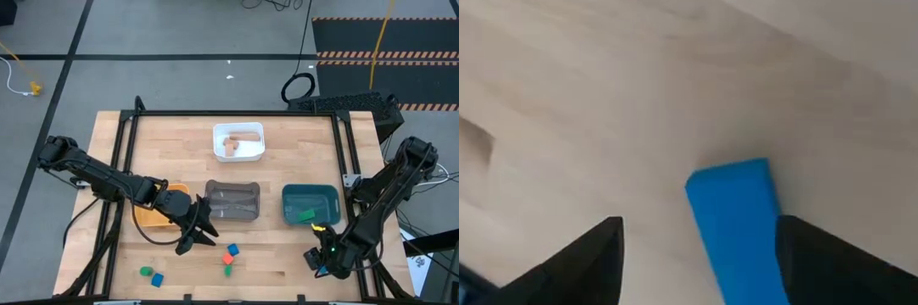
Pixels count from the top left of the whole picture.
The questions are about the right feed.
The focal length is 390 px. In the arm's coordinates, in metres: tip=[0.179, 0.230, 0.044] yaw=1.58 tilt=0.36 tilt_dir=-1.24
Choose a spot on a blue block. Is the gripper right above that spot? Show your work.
Blue block: pixel (739, 235)
Spot straight below the gripper: (720, 179)
Error right in the picture ≈ 0.009 m
Error up in the picture ≈ -0.020 m
Picture right, in the arm's axes = (cos(yaw), sin(yaw)) = (cos(1.58), sin(1.58)) = (-0.009, 1.000)
Picture up, in the arm's axes = (-sin(yaw), cos(yaw)) = (-1.000, -0.009)
Move = error right * picture right + error up * picture up = 0.009 * (-0.009, 1.000) + (-0.020) * (-1.000, -0.009) = (0.020, 0.009) m
New position = tip + move = (0.179, 0.230) + (0.020, 0.009) = (0.199, 0.239) m
Length of the move = sqrt(0.020^2 + 0.009^2) = 0.022 m
Lined up (within 0.02 m)? 0.022 >= 0.02, so no
